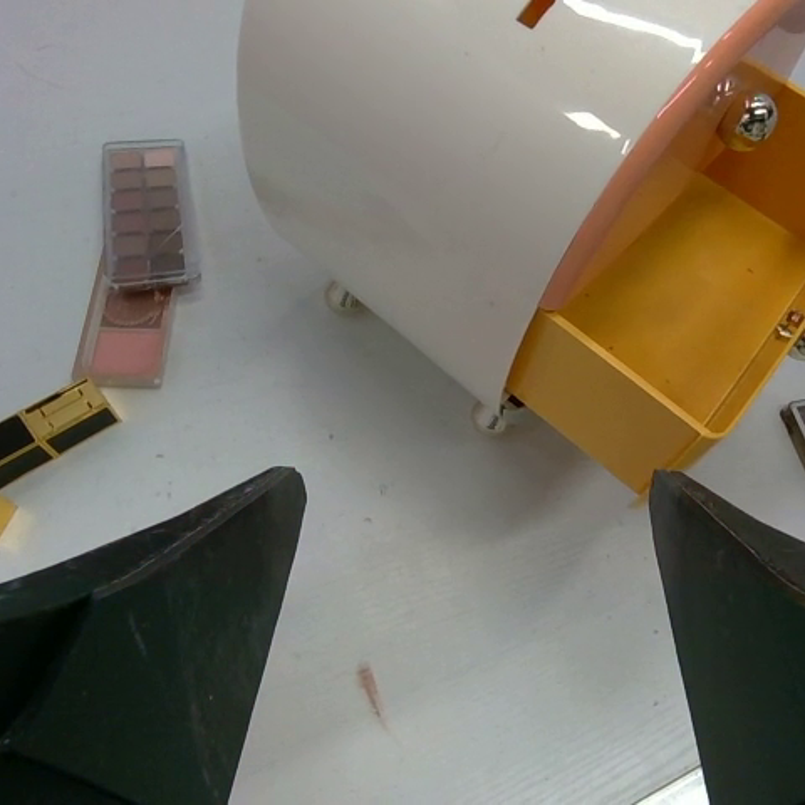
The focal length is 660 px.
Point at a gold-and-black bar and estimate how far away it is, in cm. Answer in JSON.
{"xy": [67, 418], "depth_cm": 34.9}
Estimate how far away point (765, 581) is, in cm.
8.5
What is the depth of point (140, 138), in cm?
46.2
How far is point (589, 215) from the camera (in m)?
0.218
